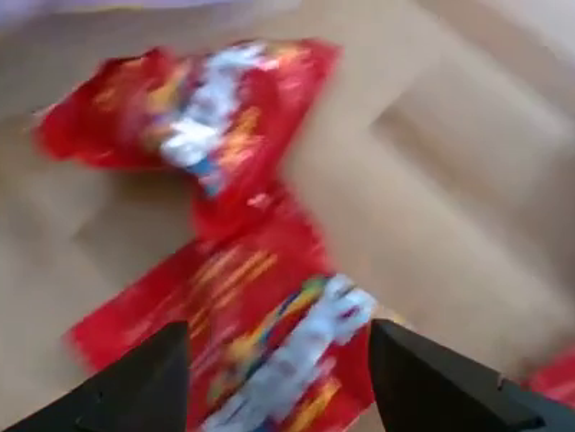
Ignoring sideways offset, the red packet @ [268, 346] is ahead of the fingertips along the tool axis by 0.012 meters.
